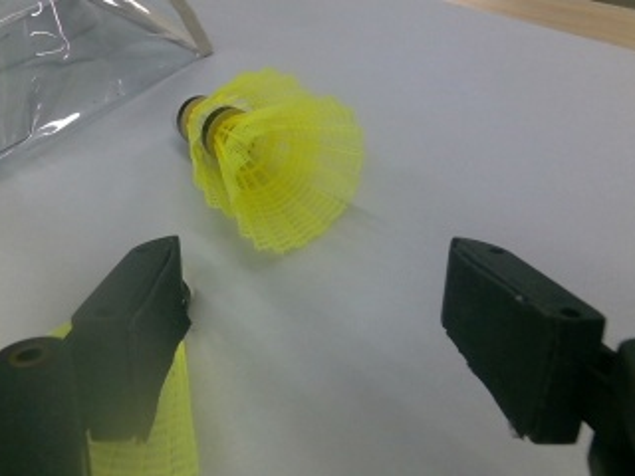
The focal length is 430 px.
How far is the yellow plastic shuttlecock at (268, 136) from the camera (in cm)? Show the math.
Real size ≈ 8.2 cm
Edges: (239, 76), (316, 237)
Apparent size = sqrt((316 - 239)^2 + (237 - 76)^2) = 178 px
Distance from the camera = focal length * real size / apparent size = 430 * 8.2 / 178 = 19.8 cm
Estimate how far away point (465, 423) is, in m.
0.137
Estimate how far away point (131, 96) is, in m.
0.279
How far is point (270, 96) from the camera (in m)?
0.204
